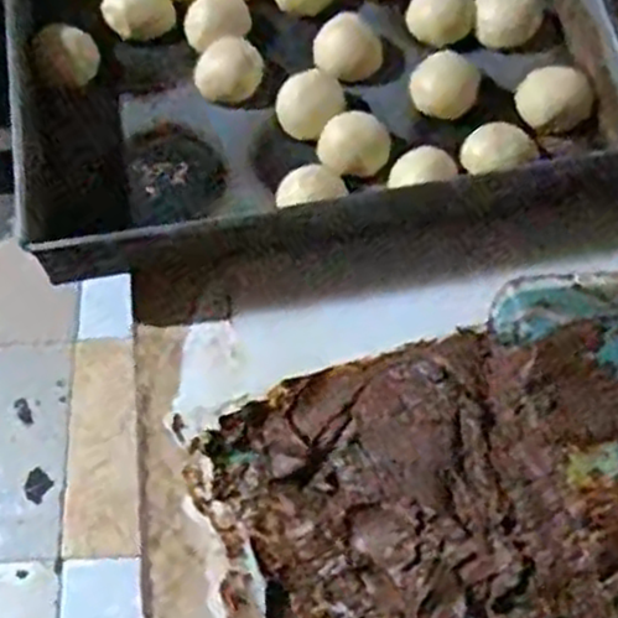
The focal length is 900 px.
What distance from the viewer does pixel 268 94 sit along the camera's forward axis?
716mm

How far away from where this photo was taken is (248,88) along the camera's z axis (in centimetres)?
71.5

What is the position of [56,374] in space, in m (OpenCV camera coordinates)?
(-0.489, 0.128, 1.705)

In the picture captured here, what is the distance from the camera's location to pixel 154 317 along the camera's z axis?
62.8cm

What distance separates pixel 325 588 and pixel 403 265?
0.24m

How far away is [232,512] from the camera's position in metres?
0.54

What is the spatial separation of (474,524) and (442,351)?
11.2 centimetres

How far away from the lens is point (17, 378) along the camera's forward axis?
1708mm

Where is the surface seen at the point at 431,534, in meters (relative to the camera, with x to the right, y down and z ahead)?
(0.069, 0.128, 0.502)

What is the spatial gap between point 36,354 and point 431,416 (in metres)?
1.35

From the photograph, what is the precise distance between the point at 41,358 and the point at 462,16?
1.24 meters

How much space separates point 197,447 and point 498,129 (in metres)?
0.32

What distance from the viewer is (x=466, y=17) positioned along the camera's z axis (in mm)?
715

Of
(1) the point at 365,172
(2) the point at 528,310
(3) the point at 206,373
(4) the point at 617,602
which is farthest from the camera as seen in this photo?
(1) the point at 365,172

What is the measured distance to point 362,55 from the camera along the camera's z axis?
70.9 centimetres

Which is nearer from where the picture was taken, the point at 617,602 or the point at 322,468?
the point at 617,602

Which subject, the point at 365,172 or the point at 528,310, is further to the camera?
the point at 365,172

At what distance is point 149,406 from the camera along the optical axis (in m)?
0.59

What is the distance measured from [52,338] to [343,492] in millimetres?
1323

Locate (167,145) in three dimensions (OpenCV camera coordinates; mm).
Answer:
(-107, -122, 685)

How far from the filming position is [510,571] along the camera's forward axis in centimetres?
48.1

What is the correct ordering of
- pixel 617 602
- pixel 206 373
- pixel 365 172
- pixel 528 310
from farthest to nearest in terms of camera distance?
pixel 365 172 → pixel 206 373 → pixel 528 310 → pixel 617 602

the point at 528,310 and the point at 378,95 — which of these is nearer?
the point at 528,310
